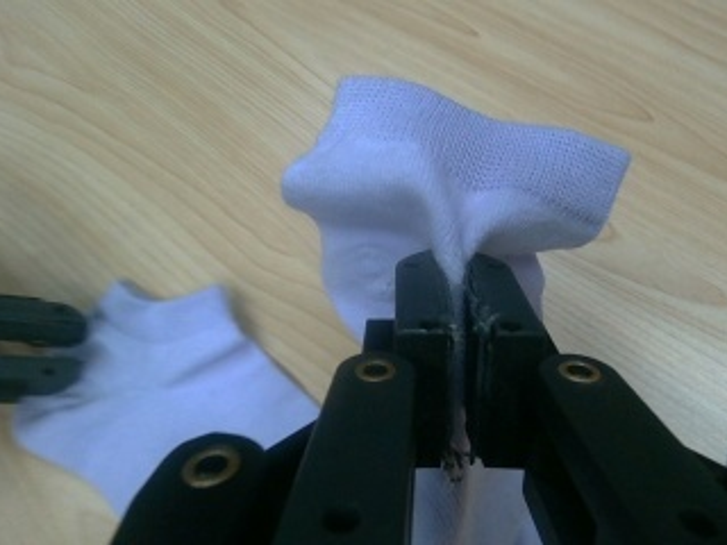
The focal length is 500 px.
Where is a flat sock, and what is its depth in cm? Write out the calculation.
Pixel: (180, 350)
Edge pixels: (66, 468), (242, 329)
Size in pixels = sqrt((242 - 66)**2 + (468 - 329)**2) = 224 px
Real size ~ 8.9 cm
Distance from the camera = focal length * real size / size in pixels = 500 * 8.9 / 224 = 19.9 cm
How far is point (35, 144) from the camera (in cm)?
26.1
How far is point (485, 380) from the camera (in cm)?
7.7
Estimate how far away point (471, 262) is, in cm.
9.9
